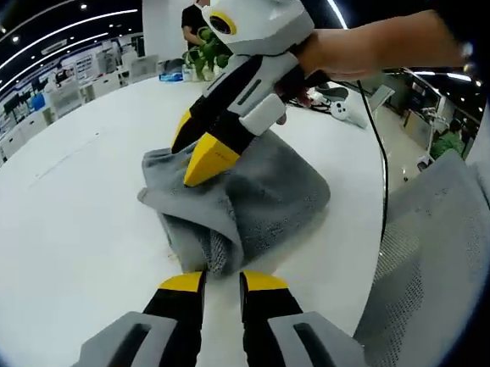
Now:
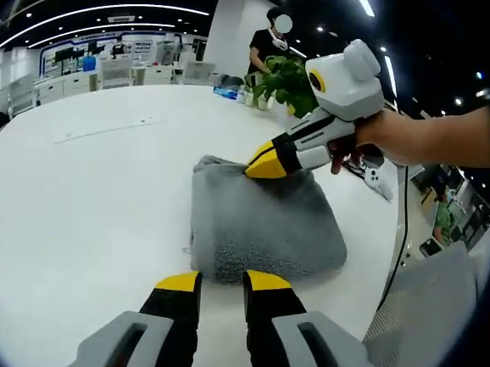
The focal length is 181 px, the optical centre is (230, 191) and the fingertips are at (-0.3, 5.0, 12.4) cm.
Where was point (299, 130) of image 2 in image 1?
[217, 88]
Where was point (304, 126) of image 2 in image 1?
[221, 81]
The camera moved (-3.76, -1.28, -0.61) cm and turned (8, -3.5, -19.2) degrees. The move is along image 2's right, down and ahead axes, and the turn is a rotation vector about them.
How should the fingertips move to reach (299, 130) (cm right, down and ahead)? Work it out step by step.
Match in image 1: (217, 88)
Lens distortion: too large to triangulate
Estimated depth ≈ 20.2 cm
Right of the camera ≈ 8.6 cm
Down from the camera ≈ -7.5 cm
Offset = (right, down, depth) - fingertips = (8.6, -7.5, 20.2) - (-0.3, 5.0, 12.4) = (8.9, -12.5, 7.8) cm
Between the fingers? no
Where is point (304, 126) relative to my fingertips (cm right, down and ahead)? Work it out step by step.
Match in image 1: (221, 81)
Lens distortion: too large to triangulate
Estimated depth ≈ 19.8 cm
Right of the camera ≈ 9.2 cm
Down from the camera ≈ -8.0 cm
Offset = (right, down, depth) - fingertips = (9.2, -8.0, 19.8) - (-0.3, 5.0, 12.4) = (9.5, -13.0, 7.4) cm
Between the fingers? no
